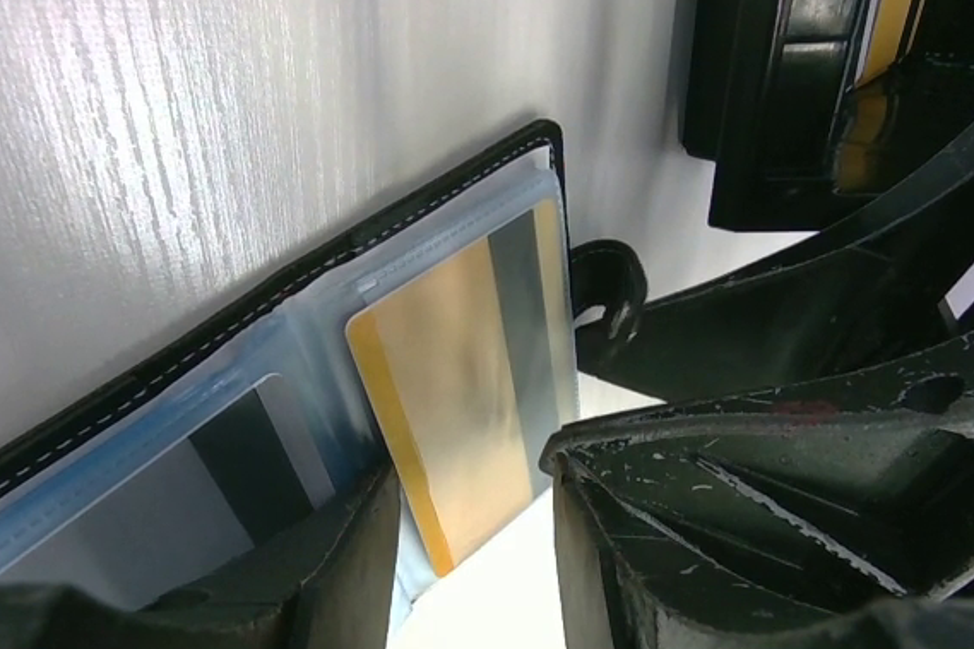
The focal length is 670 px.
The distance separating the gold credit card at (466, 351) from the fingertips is 2.8 centimetres.
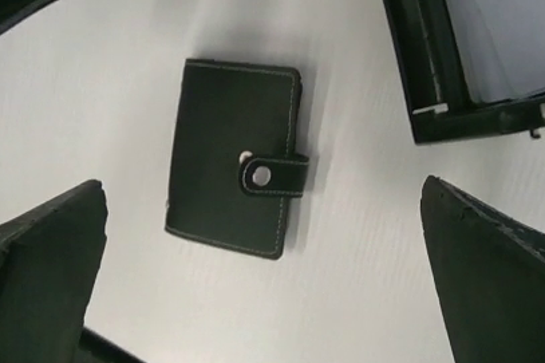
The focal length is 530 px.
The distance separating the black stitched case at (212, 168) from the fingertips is 15.3 centimetres.
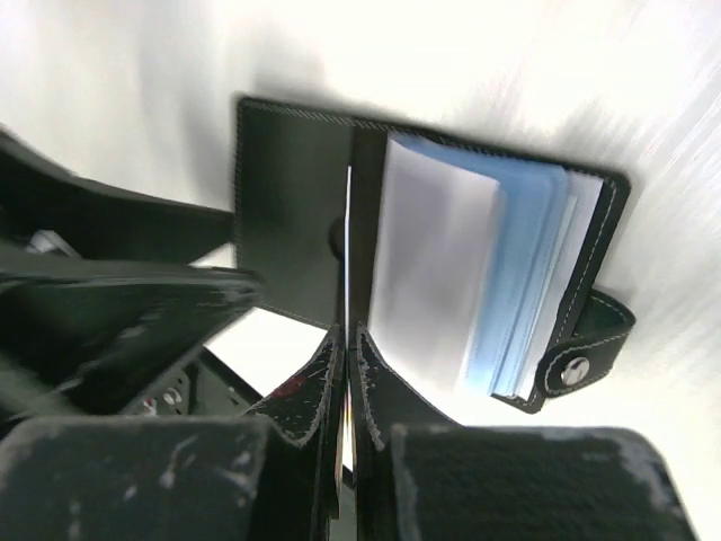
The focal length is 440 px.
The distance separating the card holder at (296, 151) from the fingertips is 8.6 centimetres.
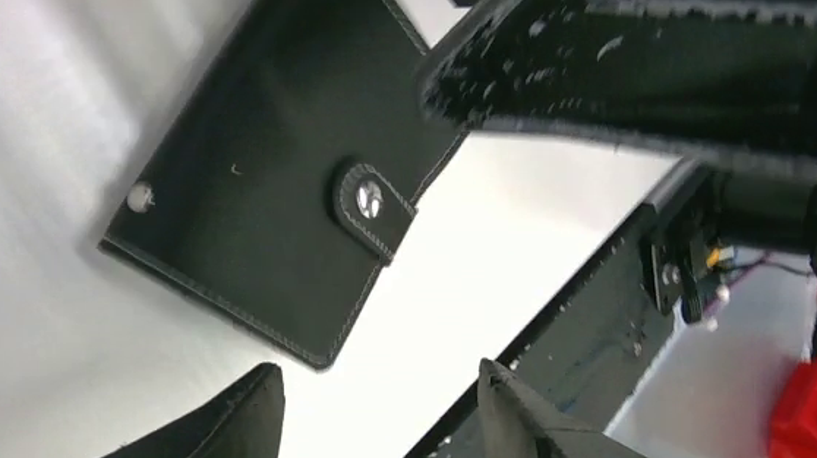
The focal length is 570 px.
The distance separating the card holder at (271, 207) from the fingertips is 5.5 centimetres.
